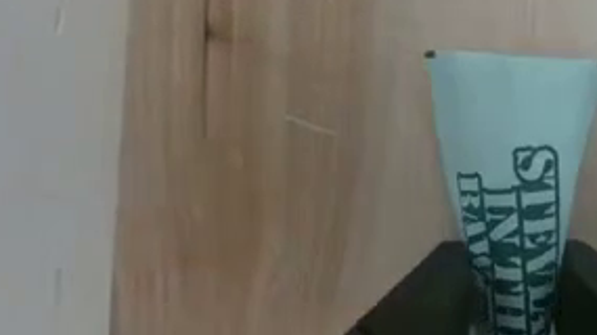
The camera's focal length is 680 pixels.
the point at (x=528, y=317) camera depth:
88 millimeters
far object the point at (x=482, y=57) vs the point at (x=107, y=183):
the point at (x=107, y=183)
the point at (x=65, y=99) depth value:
108 millimeters
